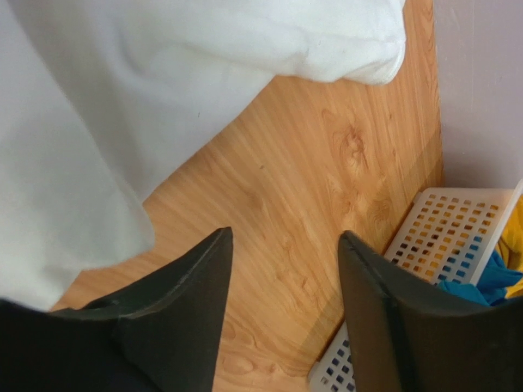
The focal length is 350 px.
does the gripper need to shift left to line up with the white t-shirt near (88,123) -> yes
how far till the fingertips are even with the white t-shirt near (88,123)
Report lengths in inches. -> 0.7 inches in the pointing direction.
